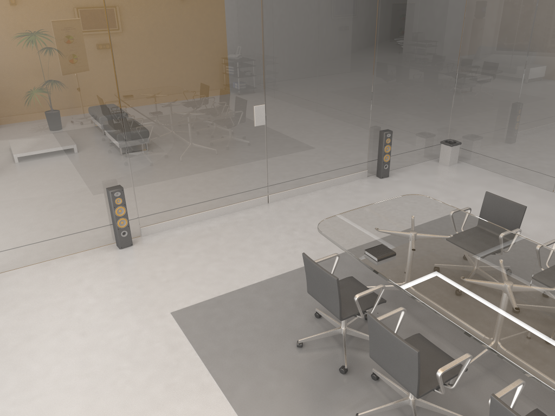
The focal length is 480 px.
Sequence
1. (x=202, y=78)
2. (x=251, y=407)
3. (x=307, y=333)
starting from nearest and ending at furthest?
(x=251, y=407)
(x=307, y=333)
(x=202, y=78)

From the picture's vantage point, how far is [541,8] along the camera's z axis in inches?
241

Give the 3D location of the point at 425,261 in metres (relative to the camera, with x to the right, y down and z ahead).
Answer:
(1.11, 0.41, 3.62)

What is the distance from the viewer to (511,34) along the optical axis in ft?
21.5

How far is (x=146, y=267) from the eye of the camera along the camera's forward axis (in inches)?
197

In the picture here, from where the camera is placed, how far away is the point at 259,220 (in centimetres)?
595

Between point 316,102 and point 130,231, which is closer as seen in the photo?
point 130,231

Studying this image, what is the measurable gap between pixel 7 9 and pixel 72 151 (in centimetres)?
138

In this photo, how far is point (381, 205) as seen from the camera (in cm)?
455

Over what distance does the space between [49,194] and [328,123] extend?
3537 millimetres

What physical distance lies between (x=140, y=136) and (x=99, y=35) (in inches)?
42.3

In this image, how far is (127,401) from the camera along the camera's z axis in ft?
11.1

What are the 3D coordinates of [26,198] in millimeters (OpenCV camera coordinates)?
(-2512, -95, 4817)

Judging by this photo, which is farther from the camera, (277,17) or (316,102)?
(316,102)

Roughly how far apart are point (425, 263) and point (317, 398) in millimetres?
1261

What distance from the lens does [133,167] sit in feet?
17.3

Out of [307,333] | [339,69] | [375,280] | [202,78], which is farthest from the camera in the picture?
[339,69]

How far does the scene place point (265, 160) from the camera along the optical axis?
614cm

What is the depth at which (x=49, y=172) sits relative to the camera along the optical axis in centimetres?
484

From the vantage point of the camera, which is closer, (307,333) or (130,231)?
(307,333)

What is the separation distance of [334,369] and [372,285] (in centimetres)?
120

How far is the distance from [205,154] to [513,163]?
176 inches

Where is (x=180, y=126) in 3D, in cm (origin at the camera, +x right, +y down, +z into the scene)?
(-108, -91, 538)
